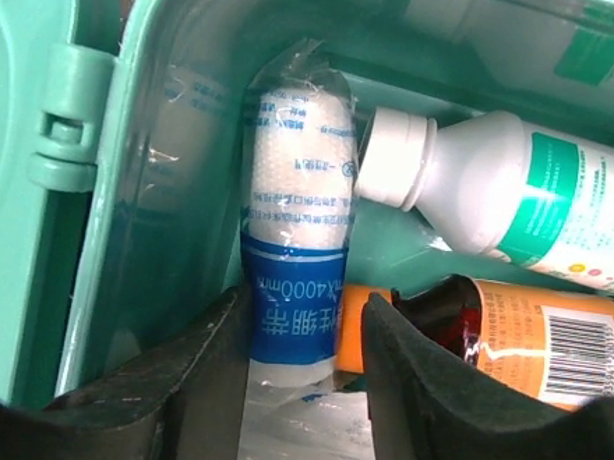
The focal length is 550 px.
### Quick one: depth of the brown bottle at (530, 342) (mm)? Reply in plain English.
The brown bottle at (530, 342) is at a depth of 160 mm.

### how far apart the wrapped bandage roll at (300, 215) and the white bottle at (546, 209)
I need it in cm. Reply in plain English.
As the crow flies, the wrapped bandage roll at (300, 215) to the white bottle at (546, 209) is 6.8 cm.

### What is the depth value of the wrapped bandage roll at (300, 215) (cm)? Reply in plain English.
The wrapped bandage roll at (300, 215) appears at a camera distance of 15.3 cm.

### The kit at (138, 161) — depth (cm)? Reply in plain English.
In this image, the depth of the kit at (138, 161) is roughly 8.1 cm.

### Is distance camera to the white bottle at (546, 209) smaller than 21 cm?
yes

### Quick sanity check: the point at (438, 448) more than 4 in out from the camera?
no

